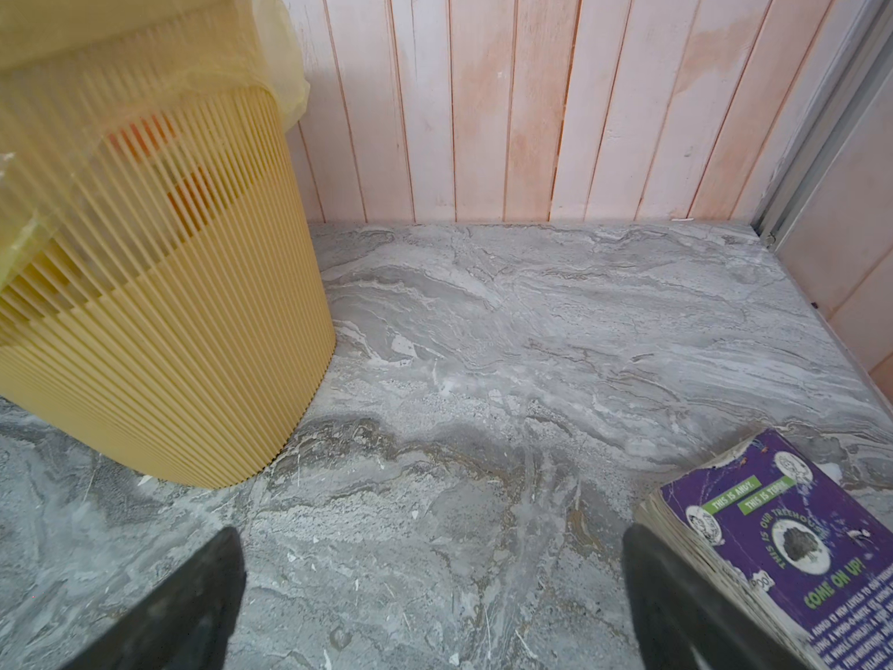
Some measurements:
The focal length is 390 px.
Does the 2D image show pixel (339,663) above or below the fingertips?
below

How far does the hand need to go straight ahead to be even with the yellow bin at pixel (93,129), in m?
0.109m

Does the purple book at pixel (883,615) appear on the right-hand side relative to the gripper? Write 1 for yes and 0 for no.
1

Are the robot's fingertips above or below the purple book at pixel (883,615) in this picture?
above

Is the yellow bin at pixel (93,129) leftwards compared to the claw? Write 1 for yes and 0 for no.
1

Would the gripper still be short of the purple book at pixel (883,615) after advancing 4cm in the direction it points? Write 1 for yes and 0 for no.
1

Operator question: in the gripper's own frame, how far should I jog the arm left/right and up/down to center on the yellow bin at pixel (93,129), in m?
0.130m left and 0.084m up

